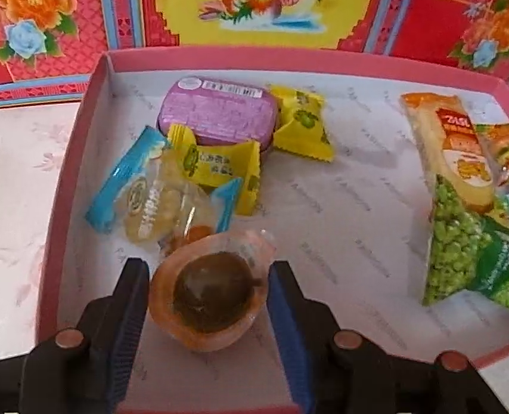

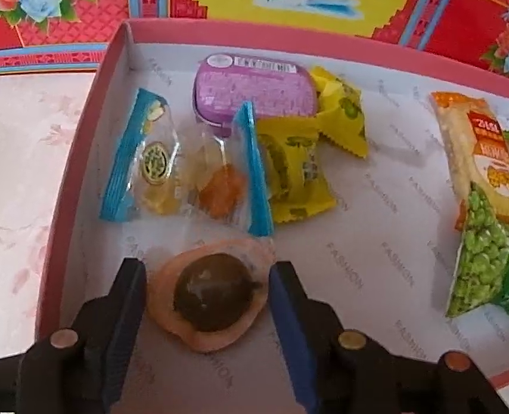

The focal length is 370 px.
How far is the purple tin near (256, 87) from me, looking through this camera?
approximately 162 mm

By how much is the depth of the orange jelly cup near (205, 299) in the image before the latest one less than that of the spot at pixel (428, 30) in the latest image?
58 mm

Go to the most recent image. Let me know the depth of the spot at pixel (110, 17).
approximately 152 mm

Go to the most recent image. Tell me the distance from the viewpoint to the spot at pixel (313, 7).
approximately 161 mm

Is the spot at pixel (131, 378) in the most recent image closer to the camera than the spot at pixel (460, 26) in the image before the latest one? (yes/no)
yes

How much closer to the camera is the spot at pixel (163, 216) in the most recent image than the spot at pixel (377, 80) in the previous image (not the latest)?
76 mm

